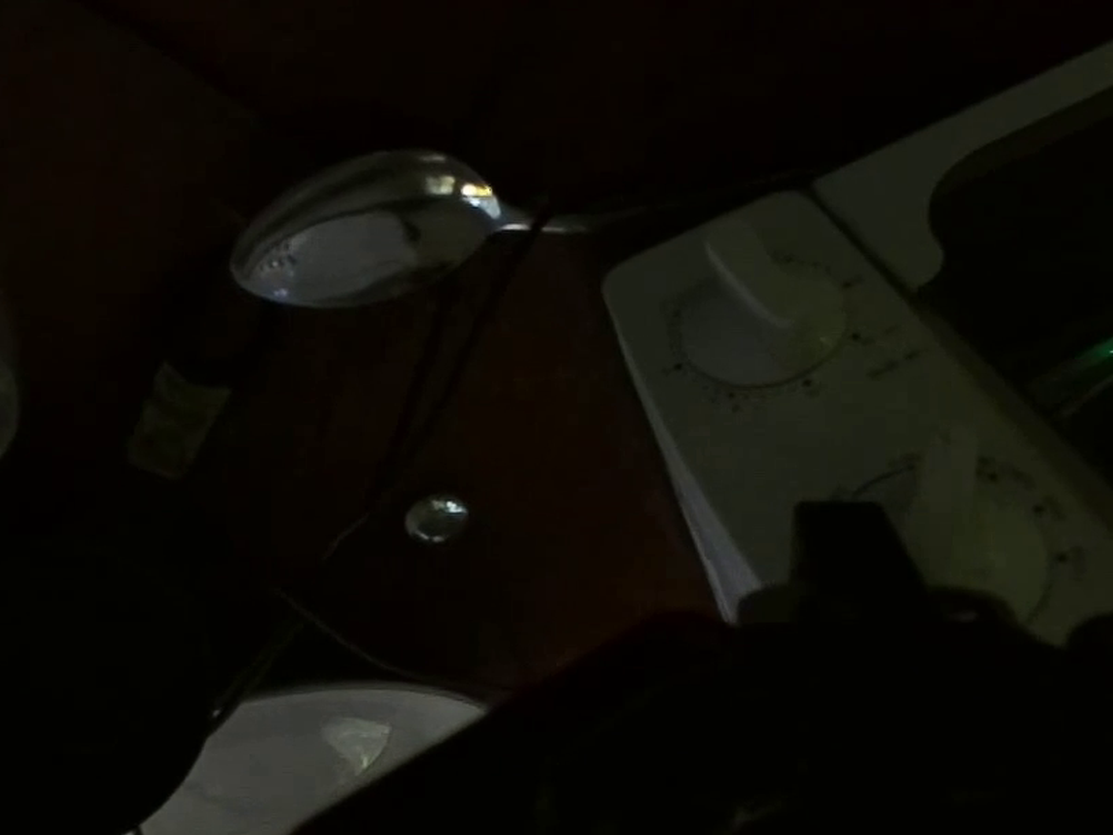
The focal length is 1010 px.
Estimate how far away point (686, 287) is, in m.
0.244
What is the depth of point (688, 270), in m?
0.246
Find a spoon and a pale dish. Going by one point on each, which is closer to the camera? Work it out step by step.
Spoon: at (363, 233), depth ≈ 22.8 cm
Pale dish: at (315, 775), depth ≈ 40.2 cm
Depths: 22.8 < 40.2
Closer: spoon
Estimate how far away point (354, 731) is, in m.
0.382
